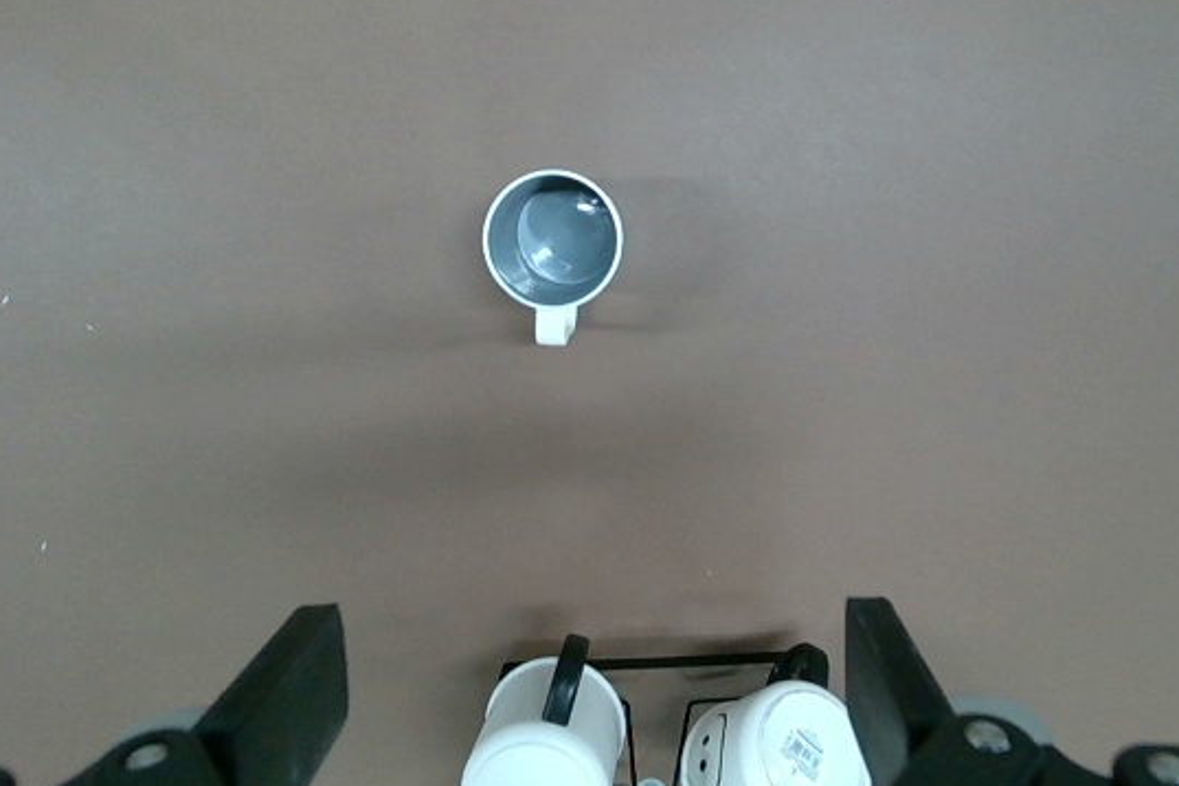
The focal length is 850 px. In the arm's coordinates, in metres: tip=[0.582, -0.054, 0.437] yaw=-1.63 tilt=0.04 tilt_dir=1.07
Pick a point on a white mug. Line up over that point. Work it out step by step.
White mug: at (771, 758)
Where the gripper would land: (655, 328)
Gap right in the image ~ 0.066 m
Gap up in the image ~ -0.222 m
Image right, in the arm's axes = (cos(yaw), sin(yaw)) = (cos(-1.63), sin(-1.63)) = (-0.059, -0.998)
Image up, in the arm's axes = (-sin(yaw), cos(yaw)) = (0.998, -0.059)
Move = gap right * image right + gap up * image up = 0.066 * (-0.059, -0.998) + (-0.222) * (0.998, -0.059) = (-0.225, -0.053) m
Goal = tip + move = (0.582, -0.054) + (-0.225, -0.053) = (0.357, -0.107) m
Length of the move = sqrt((-0.225)**2 + (-0.053)**2) = 0.231 m
Already lined up (within 0.02 m)? 0.231 >= 0.02, so no
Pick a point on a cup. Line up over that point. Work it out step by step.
Cup: at (552, 231)
Where the gripper would land: (655, 328)
Gap right in the image ~ -0.070 m
Gap up in the image ~ 0.070 m
Image right, in the arm's axes = (cos(yaw), sin(yaw)) = (cos(-1.63), sin(-1.63)) = (-0.059, -0.998)
Image up, in the arm's axes = (-sin(yaw), cos(yaw)) = (0.998, -0.059)
Move = gap right * image right + gap up * image up = -0.070 * (-0.059, -0.998) + 0.070 * (0.998, -0.059) = (0.074, 0.066) m
Goal = tip + move = (0.582, -0.054) + (0.074, 0.066) = (0.656, 0.012) m
Length of the move = sqrt(0.074**2 + 0.066**2) = 0.099 m
Already lined up (within 0.02 m)? 0.099 >= 0.02, so no
